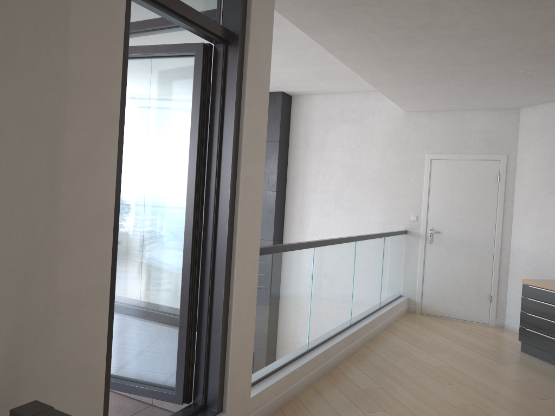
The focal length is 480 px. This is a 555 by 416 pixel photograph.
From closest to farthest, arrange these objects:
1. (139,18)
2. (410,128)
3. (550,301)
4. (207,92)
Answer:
(207,92)
(139,18)
(550,301)
(410,128)

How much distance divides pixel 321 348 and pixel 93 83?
2.96 meters

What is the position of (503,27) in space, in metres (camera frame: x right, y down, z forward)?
(1.57, -1.25, 3.34)

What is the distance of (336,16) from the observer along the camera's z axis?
332 centimetres

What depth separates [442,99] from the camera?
5.66 metres

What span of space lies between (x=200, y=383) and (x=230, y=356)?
0.23 meters

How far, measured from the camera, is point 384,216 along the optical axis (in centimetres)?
665

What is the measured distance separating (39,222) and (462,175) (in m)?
5.75

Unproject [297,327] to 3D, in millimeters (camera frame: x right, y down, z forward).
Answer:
(151, 915, 3662)

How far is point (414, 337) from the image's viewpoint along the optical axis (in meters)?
5.23

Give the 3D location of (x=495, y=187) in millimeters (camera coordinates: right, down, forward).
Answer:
(2711, -260, 5988)

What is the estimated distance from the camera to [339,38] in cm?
376

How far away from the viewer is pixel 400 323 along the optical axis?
5.84 m

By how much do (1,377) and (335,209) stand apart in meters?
6.17

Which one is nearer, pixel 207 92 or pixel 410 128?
pixel 207 92

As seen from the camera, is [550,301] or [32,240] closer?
[32,240]

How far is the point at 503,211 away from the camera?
5937mm

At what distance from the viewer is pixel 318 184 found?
7.12 metres

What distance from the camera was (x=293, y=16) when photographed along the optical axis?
3.37 metres

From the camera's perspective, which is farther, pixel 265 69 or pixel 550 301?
pixel 550 301

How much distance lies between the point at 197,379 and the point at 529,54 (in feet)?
11.5

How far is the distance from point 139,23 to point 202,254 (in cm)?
158

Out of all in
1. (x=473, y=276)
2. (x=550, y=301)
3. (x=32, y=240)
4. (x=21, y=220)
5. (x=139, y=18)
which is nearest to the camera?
(x=21, y=220)
